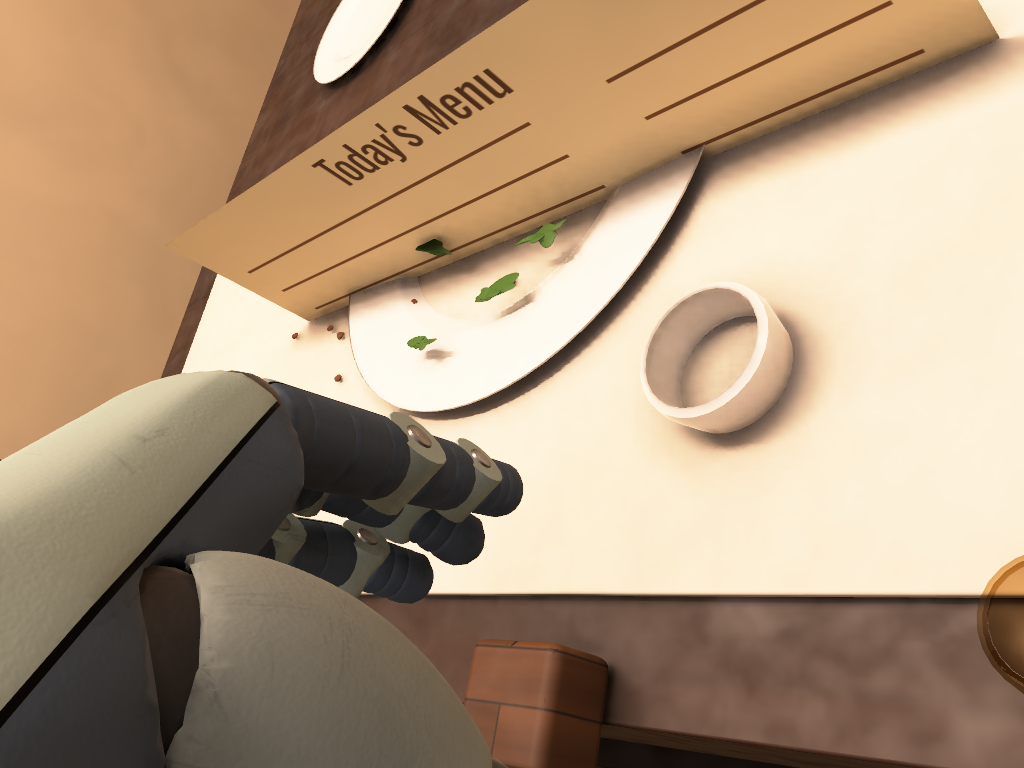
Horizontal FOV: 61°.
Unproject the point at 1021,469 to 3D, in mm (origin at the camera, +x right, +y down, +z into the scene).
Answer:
(218, 37, 372)

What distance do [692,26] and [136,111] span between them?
2.107 metres

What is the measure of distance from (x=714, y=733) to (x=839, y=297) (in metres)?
0.238

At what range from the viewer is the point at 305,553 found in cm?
16.6

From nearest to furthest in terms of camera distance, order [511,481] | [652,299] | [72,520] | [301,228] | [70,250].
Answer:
[72,520] < [511,481] < [652,299] < [301,228] < [70,250]

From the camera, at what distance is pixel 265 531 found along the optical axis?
0.328ft

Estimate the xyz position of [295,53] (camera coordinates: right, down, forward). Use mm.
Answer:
(-361, -551, 1452)

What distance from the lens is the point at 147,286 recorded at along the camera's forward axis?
218.5 centimetres

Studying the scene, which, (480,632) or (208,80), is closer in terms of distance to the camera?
(480,632)

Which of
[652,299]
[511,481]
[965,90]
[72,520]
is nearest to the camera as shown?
[72,520]

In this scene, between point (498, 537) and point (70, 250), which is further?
point (70, 250)

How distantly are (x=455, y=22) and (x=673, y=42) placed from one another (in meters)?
0.584

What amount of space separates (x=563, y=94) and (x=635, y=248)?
11.2 cm

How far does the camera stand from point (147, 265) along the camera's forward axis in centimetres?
219.5

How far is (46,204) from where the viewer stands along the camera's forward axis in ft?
6.722

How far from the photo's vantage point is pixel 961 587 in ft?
1.215

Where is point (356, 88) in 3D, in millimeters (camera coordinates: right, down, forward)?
(-210, -398, 1174)

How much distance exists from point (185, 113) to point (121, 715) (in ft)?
8.332

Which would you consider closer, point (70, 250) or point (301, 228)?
point (301, 228)

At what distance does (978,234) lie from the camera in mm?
431

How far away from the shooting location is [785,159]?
0.544 metres

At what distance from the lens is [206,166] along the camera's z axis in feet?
7.727

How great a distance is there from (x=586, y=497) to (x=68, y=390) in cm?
181.7
